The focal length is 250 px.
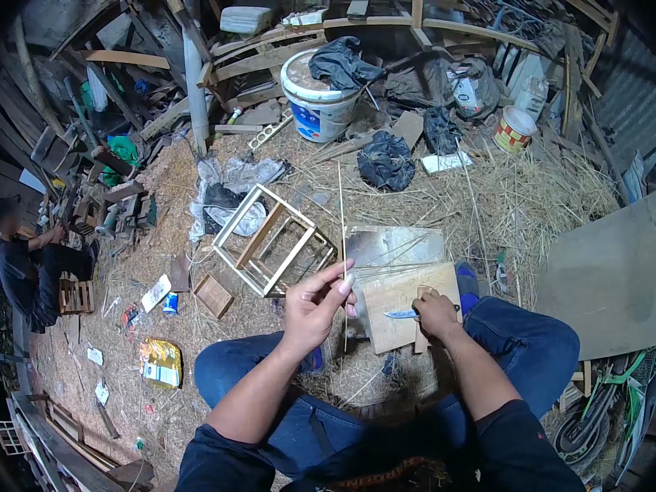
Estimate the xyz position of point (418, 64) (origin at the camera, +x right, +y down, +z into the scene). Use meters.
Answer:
(0.475, -0.948, 1.006)

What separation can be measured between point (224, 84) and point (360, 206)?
3.316ft

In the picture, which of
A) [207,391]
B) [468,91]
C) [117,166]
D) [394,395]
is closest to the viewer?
[207,391]

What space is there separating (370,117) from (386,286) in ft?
2.545

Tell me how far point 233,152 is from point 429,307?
107.9cm

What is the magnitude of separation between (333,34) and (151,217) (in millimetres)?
1326

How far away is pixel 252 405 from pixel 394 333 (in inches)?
17.11

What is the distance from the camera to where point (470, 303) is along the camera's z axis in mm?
712

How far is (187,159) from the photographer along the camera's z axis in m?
1.060

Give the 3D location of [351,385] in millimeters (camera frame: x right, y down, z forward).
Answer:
(84, 487, 786)

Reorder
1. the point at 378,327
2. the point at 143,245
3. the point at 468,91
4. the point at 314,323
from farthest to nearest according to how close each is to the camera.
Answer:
the point at 143,245 > the point at 468,91 > the point at 378,327 > the point at 314,323

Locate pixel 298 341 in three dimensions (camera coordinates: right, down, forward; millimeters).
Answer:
(-39, 125, 312)

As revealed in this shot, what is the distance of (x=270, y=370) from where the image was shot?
31.7 cm

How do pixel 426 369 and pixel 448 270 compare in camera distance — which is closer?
pixel 448 270

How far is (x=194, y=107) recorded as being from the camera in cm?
91.1

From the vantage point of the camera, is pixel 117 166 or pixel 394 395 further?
pixel 117 166

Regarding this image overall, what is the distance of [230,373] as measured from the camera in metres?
0.381

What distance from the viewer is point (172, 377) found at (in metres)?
0.839

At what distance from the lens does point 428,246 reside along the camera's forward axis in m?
0.719

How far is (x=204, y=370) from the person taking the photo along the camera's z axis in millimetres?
383

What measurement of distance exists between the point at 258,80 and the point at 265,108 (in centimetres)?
16.9

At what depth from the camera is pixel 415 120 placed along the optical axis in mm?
1026
